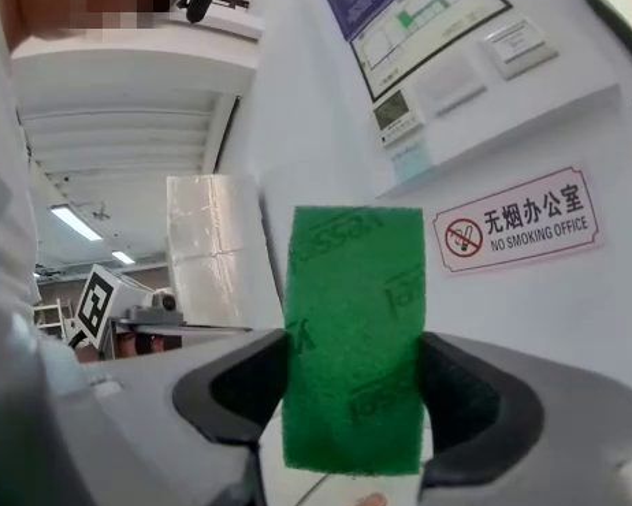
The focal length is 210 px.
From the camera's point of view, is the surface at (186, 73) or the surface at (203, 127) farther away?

The surface at (203, 127)

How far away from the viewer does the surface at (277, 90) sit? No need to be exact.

Roughly 747 millimeters

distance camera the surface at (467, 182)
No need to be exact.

Roughly 267 millimeters

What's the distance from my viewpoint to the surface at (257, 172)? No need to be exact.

Roughly 1000 millimeters

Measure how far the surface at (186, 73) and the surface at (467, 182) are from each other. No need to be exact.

Roughly 1460 millimeters

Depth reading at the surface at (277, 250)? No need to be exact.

Roughly 887 millimeters

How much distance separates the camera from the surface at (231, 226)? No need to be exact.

Roughly 827 millimeters

